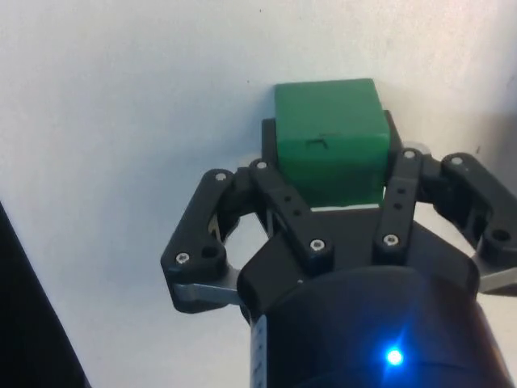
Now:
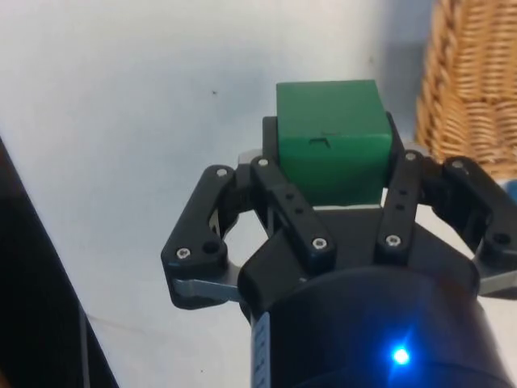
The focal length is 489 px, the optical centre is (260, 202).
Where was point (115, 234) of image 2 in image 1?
[136, 315]
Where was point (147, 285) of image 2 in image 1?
[166, 364]
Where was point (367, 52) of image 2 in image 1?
[477, 143]
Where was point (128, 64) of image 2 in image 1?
[176, 143]
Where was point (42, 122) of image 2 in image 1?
[60, 200]
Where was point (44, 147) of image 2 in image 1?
[60, 226]
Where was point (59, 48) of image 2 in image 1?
[89, 122]
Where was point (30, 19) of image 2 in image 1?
[54, 88]
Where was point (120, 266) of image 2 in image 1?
[138, 345]
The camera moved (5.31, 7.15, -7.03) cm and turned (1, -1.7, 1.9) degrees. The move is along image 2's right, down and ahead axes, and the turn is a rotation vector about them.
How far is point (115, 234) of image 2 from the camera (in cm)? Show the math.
Same point in image 1: (136, 315)
Lens distortion: small
Without the rotation = (136, 315) rotated by (-1, 1.7, -1.9) degrees = (155, 327)
Shift in y = 327 − 234 = 93 px
Pixels from centre = 327 − 202 = 125 px
Depth = (focal length × move down − pixels from centre × move ahead) / shift = (489 × 7.15 − 125 × (-7.03)) / 93 = (3496.35 − (-878.75)) / 93 = 4375.1 / 93 = 47.0 cm
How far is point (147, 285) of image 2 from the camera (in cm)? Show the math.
Same point in image 1: (166, 364)
Lens distortion: small
Without the rotation = (166, 364) rotated by (-1, 1.7, -1.9) degrees = (186, 375)
Shift in y = 375 − 285 = 90 px
Pixels from centre = 375 − 202 = 173 px
Depth = (focal length × move down − pixels from centre × move ahead) / shift = (489 × 7.15 − 173 × (-7.03)) / 90 = (3496.35 − (-1216.19)) / 90 = 4712.54 / 90 = 52.4 cm
